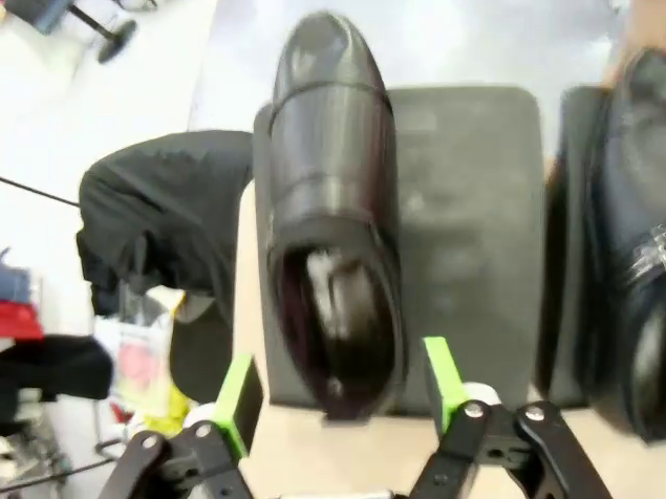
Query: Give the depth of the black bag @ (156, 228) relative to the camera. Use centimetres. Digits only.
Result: 72.1
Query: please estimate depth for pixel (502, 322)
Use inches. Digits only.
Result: 9.7
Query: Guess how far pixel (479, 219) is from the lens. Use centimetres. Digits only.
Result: 24.2
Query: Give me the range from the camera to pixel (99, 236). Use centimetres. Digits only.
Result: 72.0
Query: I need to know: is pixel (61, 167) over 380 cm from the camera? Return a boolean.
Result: False
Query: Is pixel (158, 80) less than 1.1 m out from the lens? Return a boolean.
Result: False
